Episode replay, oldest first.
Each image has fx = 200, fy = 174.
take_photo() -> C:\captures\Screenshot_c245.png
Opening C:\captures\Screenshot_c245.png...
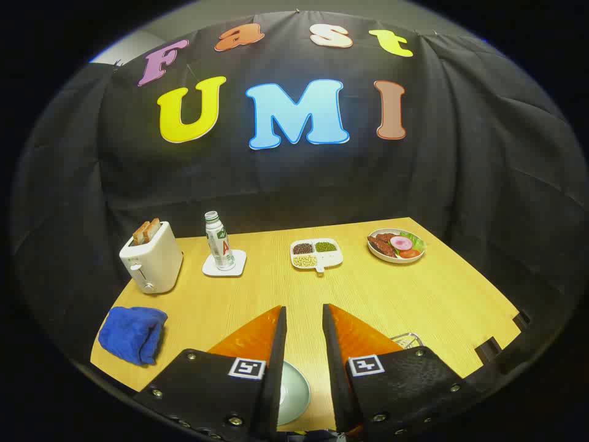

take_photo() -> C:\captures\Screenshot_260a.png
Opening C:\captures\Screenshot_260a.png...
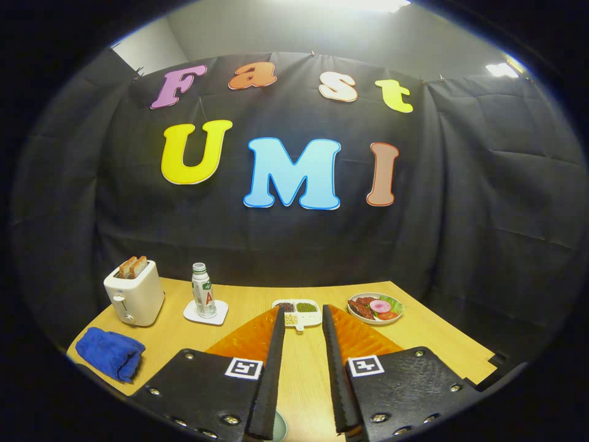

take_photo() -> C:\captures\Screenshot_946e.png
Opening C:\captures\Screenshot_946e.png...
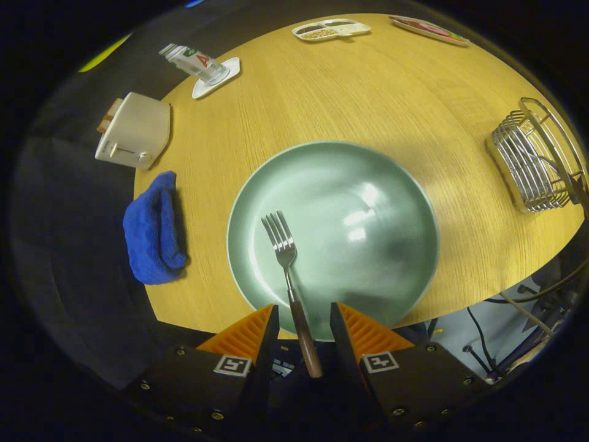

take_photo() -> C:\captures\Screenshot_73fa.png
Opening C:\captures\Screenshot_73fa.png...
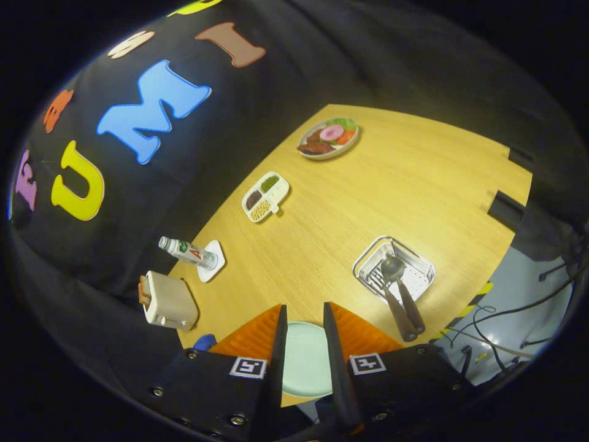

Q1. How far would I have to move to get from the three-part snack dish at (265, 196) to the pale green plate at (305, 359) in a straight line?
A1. about 53.3 centimetres

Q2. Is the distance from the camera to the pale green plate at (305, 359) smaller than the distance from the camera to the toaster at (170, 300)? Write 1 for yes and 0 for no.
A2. 1

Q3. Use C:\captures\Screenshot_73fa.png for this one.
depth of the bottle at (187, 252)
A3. about 52.9 centimetres

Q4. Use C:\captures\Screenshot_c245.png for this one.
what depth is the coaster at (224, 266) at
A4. about 57.6 centimetres

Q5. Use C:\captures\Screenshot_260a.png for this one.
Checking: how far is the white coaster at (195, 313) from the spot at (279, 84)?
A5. about 111.2 centimetres

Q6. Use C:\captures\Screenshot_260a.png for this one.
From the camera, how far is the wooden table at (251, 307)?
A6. about 63.3 centimetres

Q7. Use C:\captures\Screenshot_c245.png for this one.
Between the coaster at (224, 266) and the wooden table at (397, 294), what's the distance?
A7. about 50.8 centimetres

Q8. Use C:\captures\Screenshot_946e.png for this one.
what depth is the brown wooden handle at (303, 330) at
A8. about 13.9 centimetres

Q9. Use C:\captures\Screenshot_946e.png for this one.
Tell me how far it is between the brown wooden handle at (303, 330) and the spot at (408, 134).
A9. about 24.0 centimetres

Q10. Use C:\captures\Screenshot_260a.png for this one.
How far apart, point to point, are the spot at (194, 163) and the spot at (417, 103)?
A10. about 125.5 centimetres

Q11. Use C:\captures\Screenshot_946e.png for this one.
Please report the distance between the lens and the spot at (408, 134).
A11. about 17.1 centimetres

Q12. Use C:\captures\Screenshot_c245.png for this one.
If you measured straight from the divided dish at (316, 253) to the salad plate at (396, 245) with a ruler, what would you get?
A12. about 27.8 centimetres

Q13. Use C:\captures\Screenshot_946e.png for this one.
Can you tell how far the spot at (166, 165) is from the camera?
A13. about 35.2 centimetres

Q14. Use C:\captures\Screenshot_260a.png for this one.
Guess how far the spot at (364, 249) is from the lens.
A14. about 86.4 centimetres

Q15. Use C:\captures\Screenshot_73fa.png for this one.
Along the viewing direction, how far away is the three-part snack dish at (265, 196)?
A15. about 64.1 centimetres

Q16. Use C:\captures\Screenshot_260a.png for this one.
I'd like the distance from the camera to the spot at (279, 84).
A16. about 73.5 centimetres

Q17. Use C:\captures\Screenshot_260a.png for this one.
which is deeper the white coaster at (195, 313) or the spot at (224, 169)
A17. the spot at (224, 169)

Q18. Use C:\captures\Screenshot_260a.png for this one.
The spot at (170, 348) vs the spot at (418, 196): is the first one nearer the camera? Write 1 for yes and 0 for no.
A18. 1

